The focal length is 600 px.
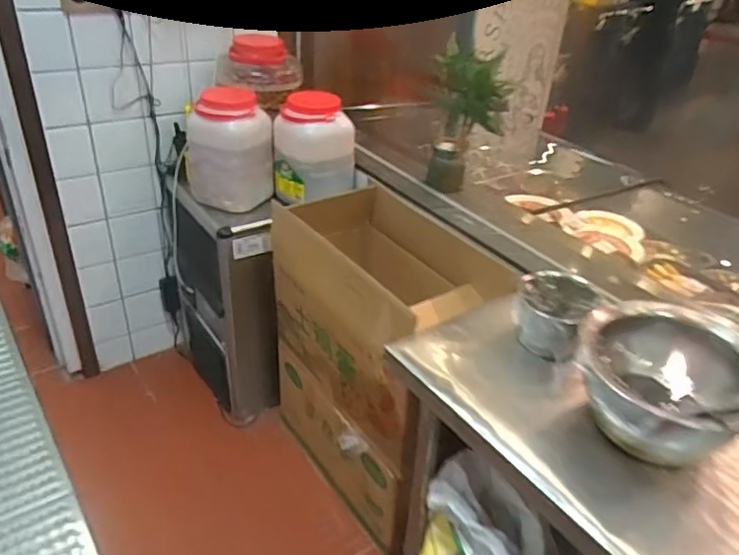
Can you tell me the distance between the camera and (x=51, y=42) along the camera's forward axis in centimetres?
172.9

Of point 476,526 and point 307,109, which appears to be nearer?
point 476,526

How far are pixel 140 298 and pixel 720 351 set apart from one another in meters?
1.825

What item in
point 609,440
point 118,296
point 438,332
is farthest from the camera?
point 118,296

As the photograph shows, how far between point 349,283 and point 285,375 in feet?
2.038

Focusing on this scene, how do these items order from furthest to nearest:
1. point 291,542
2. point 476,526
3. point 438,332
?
point 291,542
point 438,332
point 476,526

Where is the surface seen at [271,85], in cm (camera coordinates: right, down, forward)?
(-29.3, -57.8, 183.8)

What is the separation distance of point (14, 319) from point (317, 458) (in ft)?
4.541

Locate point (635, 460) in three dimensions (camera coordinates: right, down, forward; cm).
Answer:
(42.1, 28.9, 92.8)

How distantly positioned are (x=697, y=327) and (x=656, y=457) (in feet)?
0.724

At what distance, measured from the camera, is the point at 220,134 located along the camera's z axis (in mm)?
1673

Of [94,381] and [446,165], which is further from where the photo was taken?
[94,381]

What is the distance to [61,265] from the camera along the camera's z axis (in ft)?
6.512

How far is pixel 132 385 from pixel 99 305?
298 mm

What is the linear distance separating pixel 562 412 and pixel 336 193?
1032mm

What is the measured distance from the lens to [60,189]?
189.6 centimetres

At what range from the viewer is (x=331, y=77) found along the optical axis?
7.853 feet

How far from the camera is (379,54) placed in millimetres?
2402

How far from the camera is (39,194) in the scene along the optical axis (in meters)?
1.871

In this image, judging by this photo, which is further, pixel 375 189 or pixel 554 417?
pixel 375 189

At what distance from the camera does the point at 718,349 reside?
0.932m

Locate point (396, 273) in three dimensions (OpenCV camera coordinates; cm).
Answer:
(8.0, -1.3, 177.7)

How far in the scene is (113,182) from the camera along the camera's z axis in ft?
6.418
